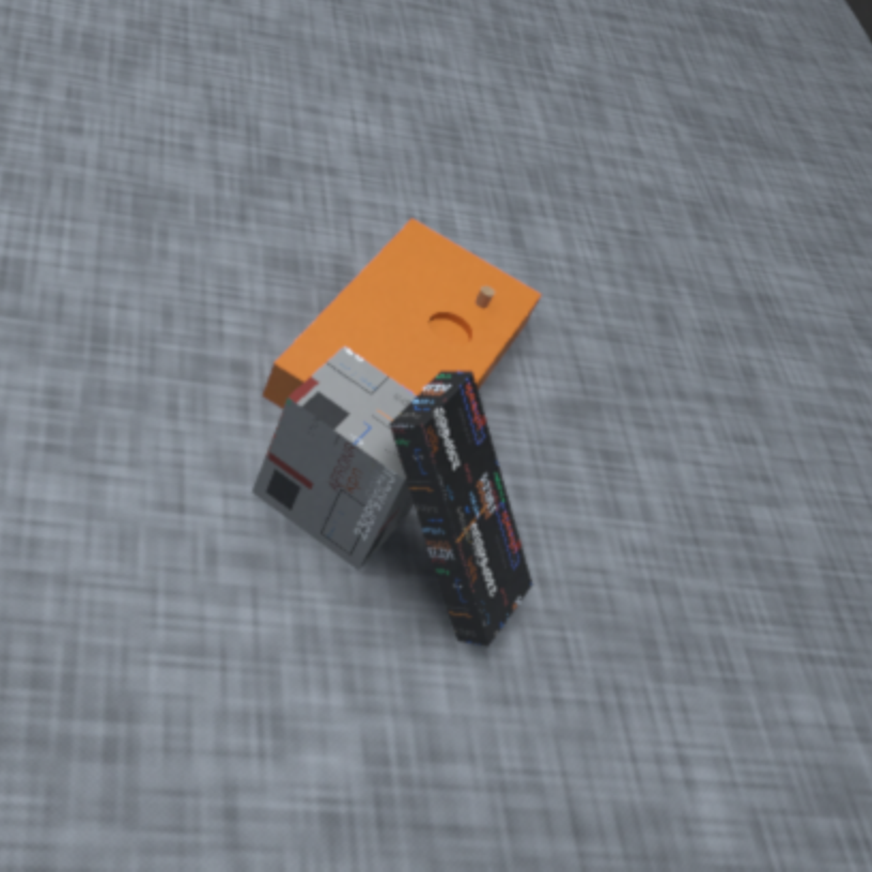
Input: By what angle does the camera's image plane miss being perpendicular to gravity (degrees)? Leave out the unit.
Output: 46
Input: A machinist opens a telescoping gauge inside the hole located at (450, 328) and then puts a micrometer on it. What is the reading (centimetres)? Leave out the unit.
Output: 2.2
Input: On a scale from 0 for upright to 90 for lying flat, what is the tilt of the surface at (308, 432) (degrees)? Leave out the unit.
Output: 0
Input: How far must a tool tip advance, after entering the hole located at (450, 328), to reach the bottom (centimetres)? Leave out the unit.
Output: 0.5
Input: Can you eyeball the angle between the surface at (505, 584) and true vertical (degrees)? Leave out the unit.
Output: 39
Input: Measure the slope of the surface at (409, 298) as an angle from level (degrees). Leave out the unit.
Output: 0
